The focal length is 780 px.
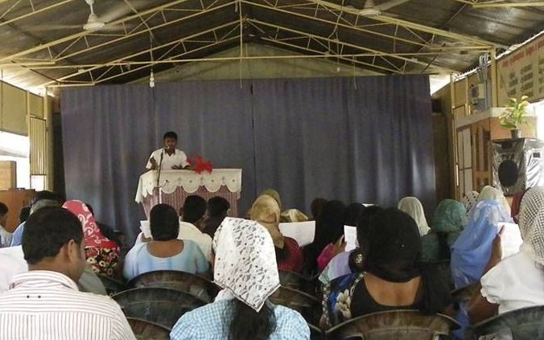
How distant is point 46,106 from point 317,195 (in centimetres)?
562

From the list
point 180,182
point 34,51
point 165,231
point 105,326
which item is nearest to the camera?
point 105,326

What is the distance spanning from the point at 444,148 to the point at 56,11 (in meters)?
7.59

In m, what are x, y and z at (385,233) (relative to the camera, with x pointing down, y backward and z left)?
(0.23, -2.82, -0.41)

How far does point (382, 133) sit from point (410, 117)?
54 centimetres

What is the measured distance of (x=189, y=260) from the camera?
4.35 m

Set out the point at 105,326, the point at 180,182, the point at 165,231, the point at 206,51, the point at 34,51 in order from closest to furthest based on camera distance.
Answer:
the point at 105,326, the point at 165,231, the point at 180,182, the point at 34,51, the point at 206,51

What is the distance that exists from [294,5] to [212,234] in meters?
7.78

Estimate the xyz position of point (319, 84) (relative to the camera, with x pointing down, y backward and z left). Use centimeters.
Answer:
(-145, -1333, -80)

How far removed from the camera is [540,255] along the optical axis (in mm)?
2873

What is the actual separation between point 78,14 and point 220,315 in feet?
31.4

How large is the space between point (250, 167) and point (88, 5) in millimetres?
4164

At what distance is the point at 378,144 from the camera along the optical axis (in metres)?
13.2

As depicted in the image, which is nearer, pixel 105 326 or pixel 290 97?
pixel 105 326

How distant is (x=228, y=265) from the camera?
7.37ft

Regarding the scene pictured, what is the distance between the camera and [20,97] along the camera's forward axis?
1341cm

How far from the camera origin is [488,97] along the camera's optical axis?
1139cm

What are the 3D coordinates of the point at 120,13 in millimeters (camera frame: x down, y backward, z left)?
(-2323, -11689, 2247)

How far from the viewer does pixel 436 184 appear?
47.7ft

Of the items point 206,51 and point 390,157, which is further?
point 206,51

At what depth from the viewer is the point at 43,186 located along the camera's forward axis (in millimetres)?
14242

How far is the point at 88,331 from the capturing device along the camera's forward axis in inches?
81.4

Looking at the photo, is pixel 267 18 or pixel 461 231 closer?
pixel 461 231
